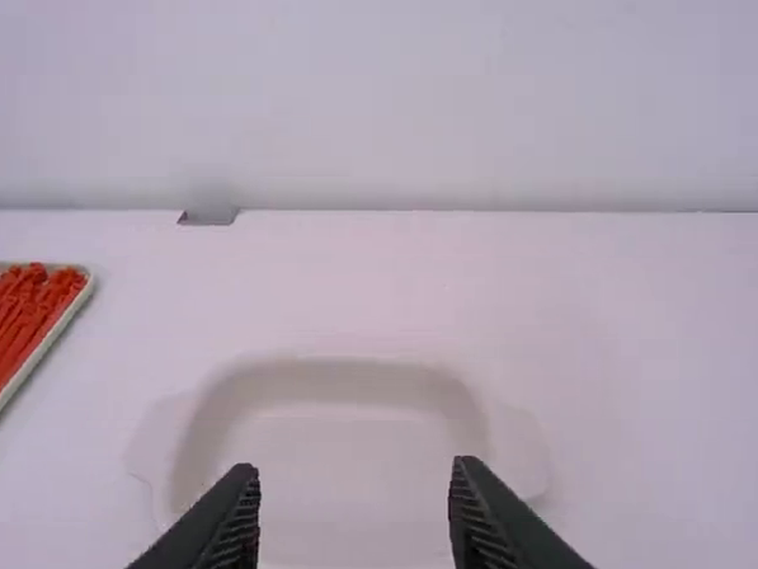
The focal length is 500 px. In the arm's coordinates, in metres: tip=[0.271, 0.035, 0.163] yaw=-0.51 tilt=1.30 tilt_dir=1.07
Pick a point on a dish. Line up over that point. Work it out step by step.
Dish: pixel (339, 464)
Where the gripper would land: below the picture
Gap right in the picture ≈ -0.021 m
Gap up in the picture ≈ 0.124 m
Picture right, in the arm's axes = (cos(yaw), sin(yaw)) = (cos(-0.51), sin(-0.51)) = (0.873, -0.488)
Picture up, in the arm's axes = (-sin(yaw), cos(yaw)) = (0.488, 0.873)
Move = gap right * picture right + gap up * picture up = -0.021 * (0.873, -0.488) + 0.124 * (0.488, 0.873) = (0.042, 0.118) m
New position = tip + move = (0.271, 0.035) + (0.042, 0.118) = (0.313, 0.153) m
Length of the move = sqrt(0.042^2 + 0.118^2) = 0.125 m
Lined up to begin with (within 0.02 m)? 0.125 >= 0.02, so no
